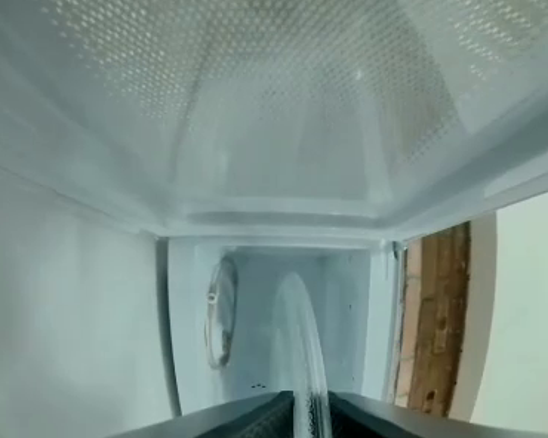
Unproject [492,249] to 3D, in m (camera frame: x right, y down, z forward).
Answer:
(0.562, 0.043, 0.426)

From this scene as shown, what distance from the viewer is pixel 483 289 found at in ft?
1.36

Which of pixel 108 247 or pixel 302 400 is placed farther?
pixel 108 247

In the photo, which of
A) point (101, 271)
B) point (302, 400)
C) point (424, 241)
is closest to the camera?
point (302, 400)

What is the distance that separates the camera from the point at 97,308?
15.3 centimetres

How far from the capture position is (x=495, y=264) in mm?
417

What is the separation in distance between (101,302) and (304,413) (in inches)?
7.21

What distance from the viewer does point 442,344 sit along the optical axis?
1.613 ft

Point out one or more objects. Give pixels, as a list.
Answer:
- plate (304, 389)

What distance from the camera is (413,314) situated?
0.51 metres

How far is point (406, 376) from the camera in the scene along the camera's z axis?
1.540ft

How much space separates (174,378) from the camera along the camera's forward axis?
0.20 m

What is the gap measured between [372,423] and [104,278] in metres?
0.21

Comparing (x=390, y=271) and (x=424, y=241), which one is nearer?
(x=390, y=271)

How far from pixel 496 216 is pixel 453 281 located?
0.23m

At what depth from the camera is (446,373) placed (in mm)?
443

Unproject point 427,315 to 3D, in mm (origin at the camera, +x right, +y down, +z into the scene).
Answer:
(444, 261, 513)

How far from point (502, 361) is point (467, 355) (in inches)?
5.63
